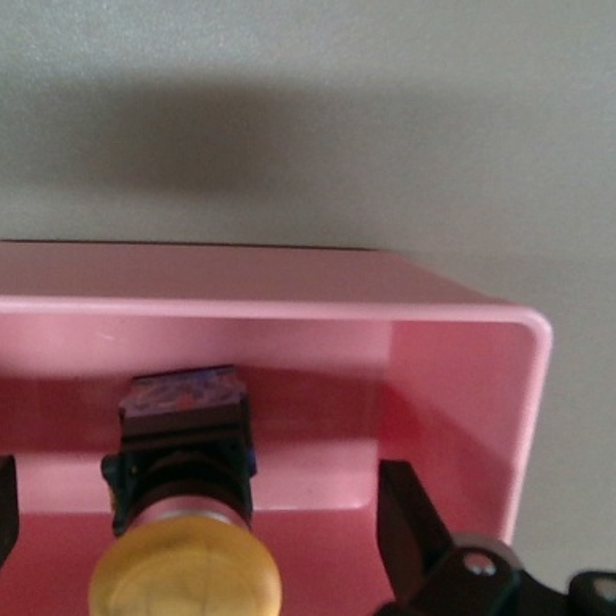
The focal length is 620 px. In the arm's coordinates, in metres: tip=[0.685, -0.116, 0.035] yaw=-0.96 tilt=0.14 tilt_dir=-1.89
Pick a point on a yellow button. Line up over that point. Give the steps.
Yellow button: at (183, 589)
Going straight down, the gripper lands at: (203, 475)
Gap right in the image ≈ -0.005 m
Gap up in the image ≈ 0.006 m, after correcting for the viewing angle (in raw pixels, the point is below the landing spot)
Image right, in the arm's axes = (cos(yaw), sin(yaw)) = (cos(-0.96), sin(-0.96)) = (0.574, -0.819)
Image up, in the arm's axes = (-sin(yaw), cos(yaw)) = (0.819, 0.574)
Move = gap right × image right + gap up × image up = -0.005 × (0.574, -0.819) + 0.006 × (0.819, 0.574) = (0.002, 0.008) m
Target = tip + move = (0.685, -0.116) + (0.002, 0.008) = (0.687, -0.108) m
Distance to move = √(0.002² + 0.008²) = 0.008 m
Already lined up (within 0.02 m)? 0.008 < 0.02, so yes
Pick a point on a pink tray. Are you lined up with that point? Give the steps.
Pink tray: at (177, 307)
Going straight down, the gripper lands at: (203, 475)
Gap right in the image ≈ -0.004 m
Gap up in the image ≈ 0.059 m
Image right, in the arm's axes = (cos(yaw), sin(yaw)) = (cos(-0.96), sin(-0.96)) = (0.574, -0.819)
Image up, in the arm's axes = (-sin(yaw), cos(yaw)) = (0.819, 0.574)
Move = gap right × image right + gap up × image up = -0.004 × (0.574, -0.819) + 0.059 × (0.819, 0.574) = (0.046, 0.037) m
Target = tip + move = (0.685, -0.116) + (0.046, 0.037) = (0.731, -0.079) m
Distance to move = √(0.046² + 0.037²) = 0.059 m
Lined up (within 0.02 m)? 0.059 ≥ 0.02, so no
